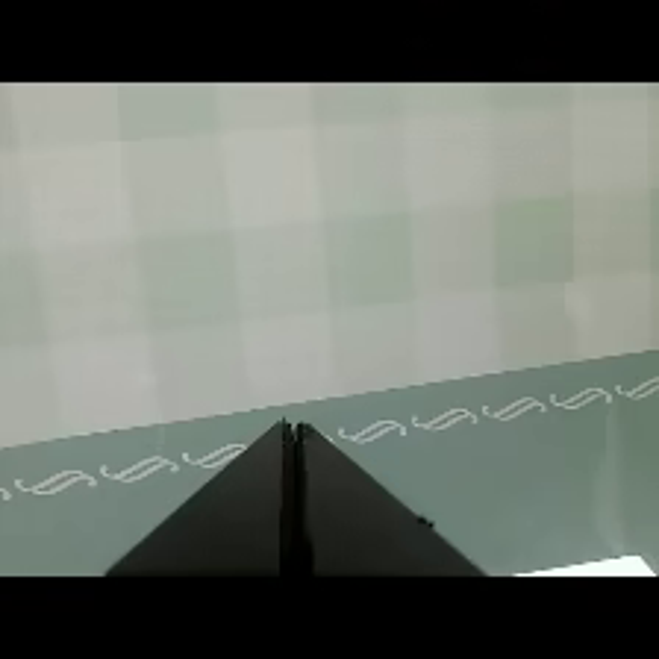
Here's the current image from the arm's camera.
Of point (383,345) and point (60,104), the shallower in depth is point (60,104).
Looking through the camera, point (301,139) is about 29.6 cm away.
Judging by eye, point (398,169) is 30.6 cm from the camera.
Between point (607,430) and point (145,436), the one closer to the camera is point (145,436).
The depth of point (119,119) is 28.0 cm.
